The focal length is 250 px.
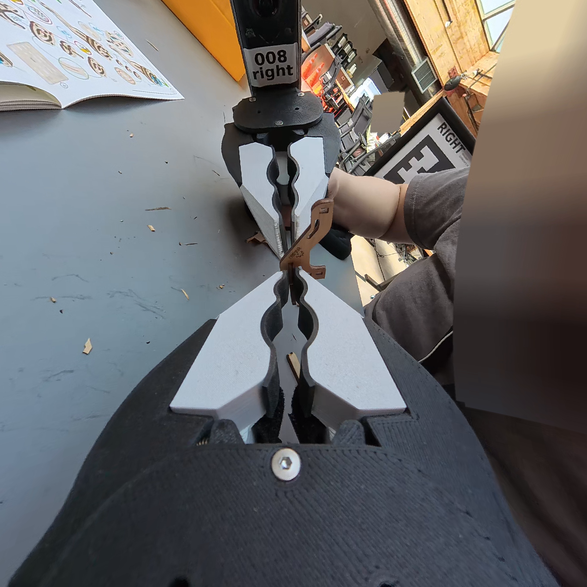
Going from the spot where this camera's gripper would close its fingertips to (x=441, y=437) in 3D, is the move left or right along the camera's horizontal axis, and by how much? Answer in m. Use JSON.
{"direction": "right", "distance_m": 0.035}

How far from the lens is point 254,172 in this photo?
173mm

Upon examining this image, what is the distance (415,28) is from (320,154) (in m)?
7.536

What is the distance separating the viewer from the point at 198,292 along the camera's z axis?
0.160 m

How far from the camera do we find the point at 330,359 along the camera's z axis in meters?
0.078

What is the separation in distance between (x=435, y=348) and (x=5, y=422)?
1.009 ft

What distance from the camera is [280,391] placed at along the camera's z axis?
168mm

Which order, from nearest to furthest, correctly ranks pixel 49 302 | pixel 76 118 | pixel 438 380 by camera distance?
pixel 49 302 → pixel 76 118 → pixel 438 380

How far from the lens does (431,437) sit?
0.191 feet

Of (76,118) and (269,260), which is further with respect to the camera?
(269,260)

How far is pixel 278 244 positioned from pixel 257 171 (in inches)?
2.37

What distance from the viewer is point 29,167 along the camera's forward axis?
12.3cm

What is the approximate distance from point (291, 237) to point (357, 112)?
381.4 centimetres

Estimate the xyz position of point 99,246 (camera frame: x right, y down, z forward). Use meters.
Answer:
(-0.102, -0.025, 0.129)

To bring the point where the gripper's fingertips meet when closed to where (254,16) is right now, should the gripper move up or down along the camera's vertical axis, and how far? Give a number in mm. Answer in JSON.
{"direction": "up", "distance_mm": 163}

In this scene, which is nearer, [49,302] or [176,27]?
[49,302]

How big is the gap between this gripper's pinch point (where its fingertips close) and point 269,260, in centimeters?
8.9

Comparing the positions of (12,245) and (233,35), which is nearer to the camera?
(12,245)

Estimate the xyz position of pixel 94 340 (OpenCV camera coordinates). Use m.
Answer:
(-0.088, 0.020, 0.108)

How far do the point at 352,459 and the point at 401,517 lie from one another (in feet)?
0.038

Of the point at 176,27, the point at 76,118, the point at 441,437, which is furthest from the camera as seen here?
the point at 176,27

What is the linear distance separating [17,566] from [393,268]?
381.5 centimetres

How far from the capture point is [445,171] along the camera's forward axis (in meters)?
0.361

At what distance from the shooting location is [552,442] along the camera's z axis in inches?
7.00

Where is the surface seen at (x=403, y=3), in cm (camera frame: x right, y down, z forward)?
(212.4, -559.7, 475.9)

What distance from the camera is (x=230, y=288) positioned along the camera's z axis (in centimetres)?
18.2

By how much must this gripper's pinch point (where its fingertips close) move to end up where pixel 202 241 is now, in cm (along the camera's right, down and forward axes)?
(-6.7, -2.4, 3.1)
